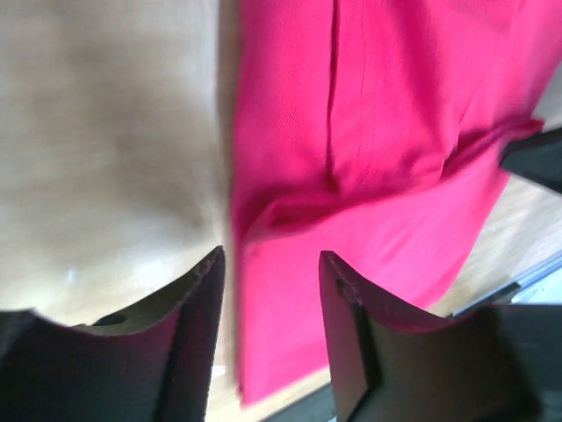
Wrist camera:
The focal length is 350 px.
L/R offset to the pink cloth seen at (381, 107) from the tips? Right 5.1 centimeters.
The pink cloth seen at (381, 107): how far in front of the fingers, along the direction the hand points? 6.0 centimeters.
